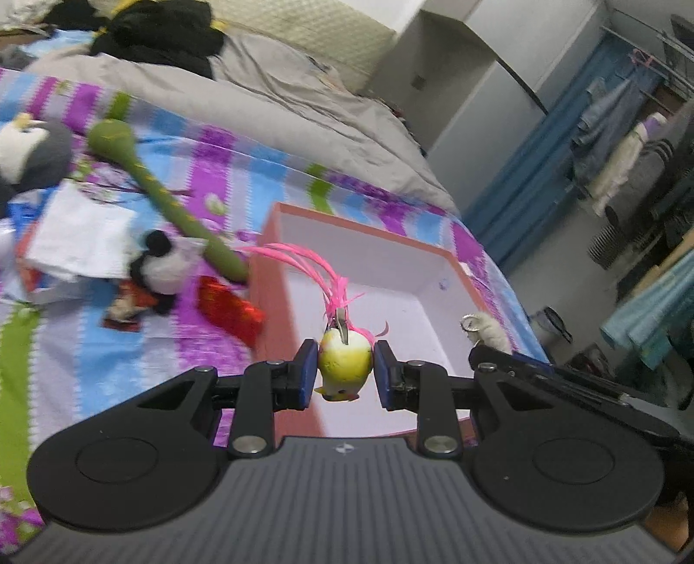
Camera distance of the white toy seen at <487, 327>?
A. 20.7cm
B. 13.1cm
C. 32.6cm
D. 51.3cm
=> A
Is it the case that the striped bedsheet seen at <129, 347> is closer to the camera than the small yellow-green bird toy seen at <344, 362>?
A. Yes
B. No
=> B
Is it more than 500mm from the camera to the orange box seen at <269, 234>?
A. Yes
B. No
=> B
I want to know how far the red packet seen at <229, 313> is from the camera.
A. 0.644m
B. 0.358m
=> B
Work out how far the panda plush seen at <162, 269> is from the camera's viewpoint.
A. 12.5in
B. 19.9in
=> A
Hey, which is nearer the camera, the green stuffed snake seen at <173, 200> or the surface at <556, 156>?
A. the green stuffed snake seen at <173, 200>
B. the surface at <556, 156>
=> A
